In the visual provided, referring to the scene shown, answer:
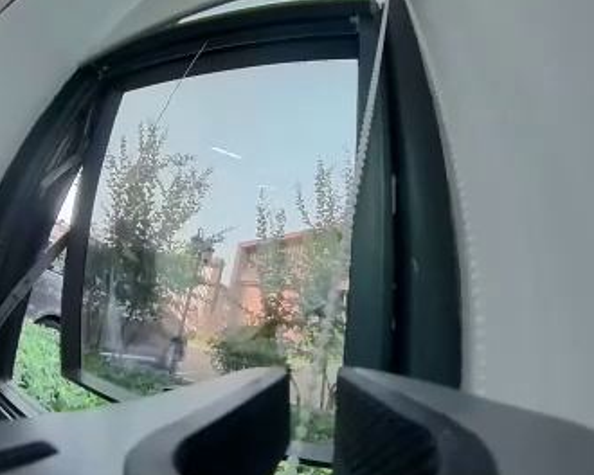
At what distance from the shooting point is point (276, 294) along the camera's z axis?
17.73 inches

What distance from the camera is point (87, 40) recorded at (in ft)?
1.699

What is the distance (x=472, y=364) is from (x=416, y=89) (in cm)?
27.3

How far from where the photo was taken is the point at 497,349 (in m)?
0.118

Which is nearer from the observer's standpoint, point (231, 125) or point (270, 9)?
point (270, 9)

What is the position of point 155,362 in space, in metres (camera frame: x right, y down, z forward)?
(-0.283, 0.249, 0.485)

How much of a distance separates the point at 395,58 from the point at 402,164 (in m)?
0.162

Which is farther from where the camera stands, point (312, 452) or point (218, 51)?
point (218, 51)

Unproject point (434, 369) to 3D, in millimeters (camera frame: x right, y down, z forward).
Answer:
(92, 90, 160)

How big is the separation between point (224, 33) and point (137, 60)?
23.8 cm

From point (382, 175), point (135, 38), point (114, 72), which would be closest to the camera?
point (382, 175)

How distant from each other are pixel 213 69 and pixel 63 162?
1.361 ft

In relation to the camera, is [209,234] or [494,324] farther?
[209,234]

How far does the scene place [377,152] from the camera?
10.98 inches

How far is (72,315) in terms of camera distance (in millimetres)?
541

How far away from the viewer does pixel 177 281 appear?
503mm

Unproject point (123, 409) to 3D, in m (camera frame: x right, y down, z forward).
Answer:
(-0.047, 0.046, 0.060)

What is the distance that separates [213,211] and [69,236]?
395 millimetres

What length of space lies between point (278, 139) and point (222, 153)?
0.118 m

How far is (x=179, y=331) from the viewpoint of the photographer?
0.485 meters

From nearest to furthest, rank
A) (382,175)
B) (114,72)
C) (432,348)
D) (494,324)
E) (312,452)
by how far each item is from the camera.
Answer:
(494,324), (432,348), (382,175), (312,452), (114,72)

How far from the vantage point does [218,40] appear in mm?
466

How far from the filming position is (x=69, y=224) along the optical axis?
0.555 m
